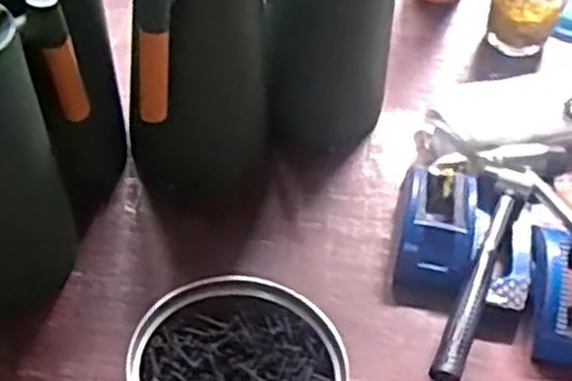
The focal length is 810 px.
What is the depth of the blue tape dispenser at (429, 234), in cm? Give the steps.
Edge pixels: (439, 172), (428, 303)
Real size ≈ 11.3 cm
Size in pixels = √((439 − 428)² + (303 − 172)²) = 131 px
Distance from the camera = focal length × real size ÷ size in pixels = 810 × 11.3 ÷ 131 = 69.9 cm
